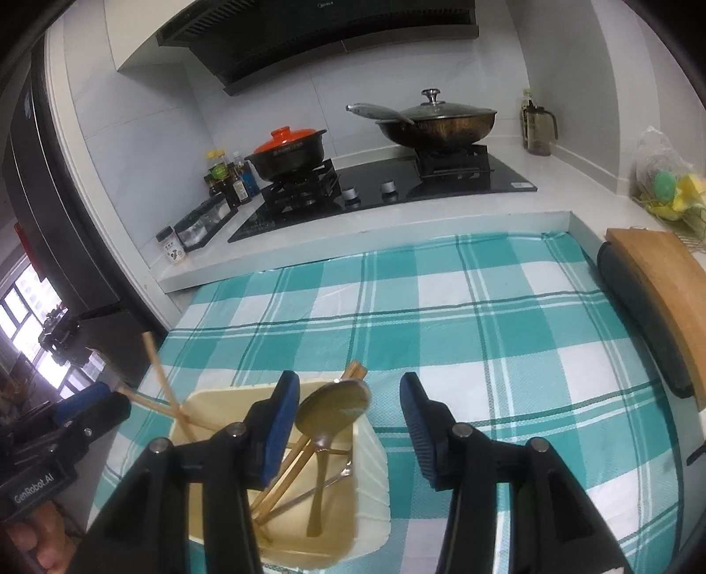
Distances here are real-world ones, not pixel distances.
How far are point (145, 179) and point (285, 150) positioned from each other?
449mm

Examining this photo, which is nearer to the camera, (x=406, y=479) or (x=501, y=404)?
(x=406, y=479)

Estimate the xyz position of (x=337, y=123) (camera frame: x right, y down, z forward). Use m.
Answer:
(-0.036, -0.646, 0.806)

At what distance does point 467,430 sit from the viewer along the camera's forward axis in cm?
7.2

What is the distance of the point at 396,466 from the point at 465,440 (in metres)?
0.194

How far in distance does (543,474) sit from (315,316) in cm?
38.4

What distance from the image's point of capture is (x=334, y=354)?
350 millimetres

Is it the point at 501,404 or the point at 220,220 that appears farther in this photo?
the point at 220,220

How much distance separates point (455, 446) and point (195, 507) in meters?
0.228

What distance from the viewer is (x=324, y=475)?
226mm

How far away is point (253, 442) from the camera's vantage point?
7.4cm

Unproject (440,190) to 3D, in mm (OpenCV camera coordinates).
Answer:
(194, -240, 511)

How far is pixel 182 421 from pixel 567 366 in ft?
1.289

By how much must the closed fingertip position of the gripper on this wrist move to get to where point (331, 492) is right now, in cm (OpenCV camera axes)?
(-1.7, 14.4, 8.8)

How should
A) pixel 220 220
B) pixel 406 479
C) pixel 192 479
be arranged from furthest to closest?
pixel 220 220
pixel 406 479
pixel 192 479

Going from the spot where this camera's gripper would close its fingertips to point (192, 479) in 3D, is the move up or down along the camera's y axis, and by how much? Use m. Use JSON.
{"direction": "down", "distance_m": 0.019}

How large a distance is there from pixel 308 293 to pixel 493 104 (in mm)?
908

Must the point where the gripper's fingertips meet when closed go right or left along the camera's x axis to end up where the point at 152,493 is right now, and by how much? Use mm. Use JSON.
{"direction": "left", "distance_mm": 54}

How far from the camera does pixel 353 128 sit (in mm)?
816

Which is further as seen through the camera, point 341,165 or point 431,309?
point 341,165

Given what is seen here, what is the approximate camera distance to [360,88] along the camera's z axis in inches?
27.73

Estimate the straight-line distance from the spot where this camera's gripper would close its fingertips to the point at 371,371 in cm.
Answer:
19.5

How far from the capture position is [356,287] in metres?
0.440

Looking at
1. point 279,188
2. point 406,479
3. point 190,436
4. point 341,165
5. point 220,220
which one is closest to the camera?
point 190,436

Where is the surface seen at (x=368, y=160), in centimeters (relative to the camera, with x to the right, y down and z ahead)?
(7.3, -51.3, 86.5)

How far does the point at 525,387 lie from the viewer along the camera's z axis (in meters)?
0.236

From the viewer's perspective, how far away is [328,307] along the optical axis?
0.425 m
